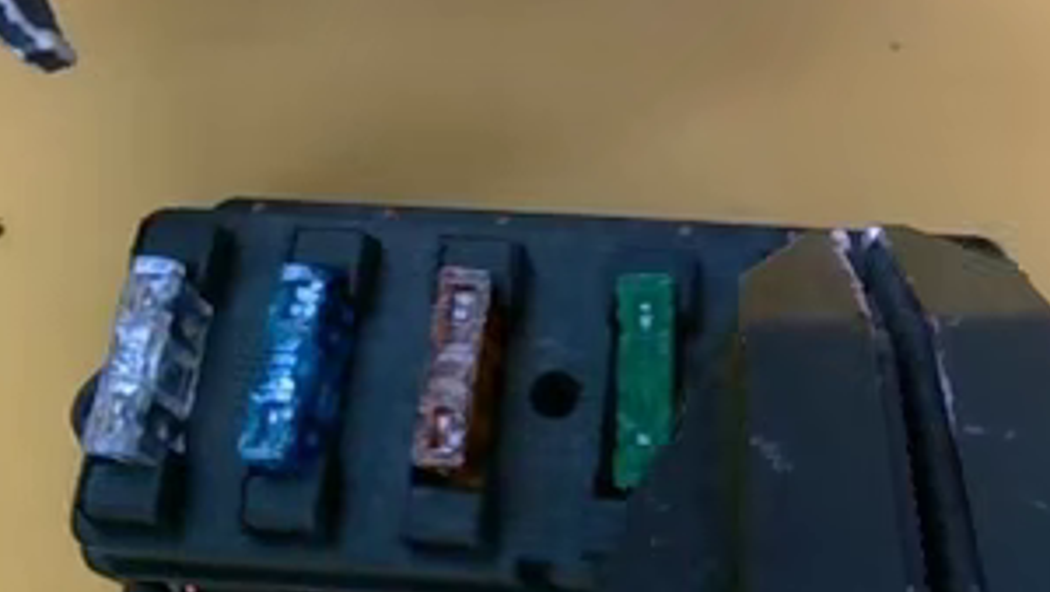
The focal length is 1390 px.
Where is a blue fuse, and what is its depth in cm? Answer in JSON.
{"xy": [292, 418], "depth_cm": 13.2}
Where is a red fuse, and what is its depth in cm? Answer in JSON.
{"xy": [463, 338], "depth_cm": 13.6}
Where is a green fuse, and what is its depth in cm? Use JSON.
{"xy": [642, 296], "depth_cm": 13.9}
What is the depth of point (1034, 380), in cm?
7.3
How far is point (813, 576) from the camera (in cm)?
6.2
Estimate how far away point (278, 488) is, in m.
0.131
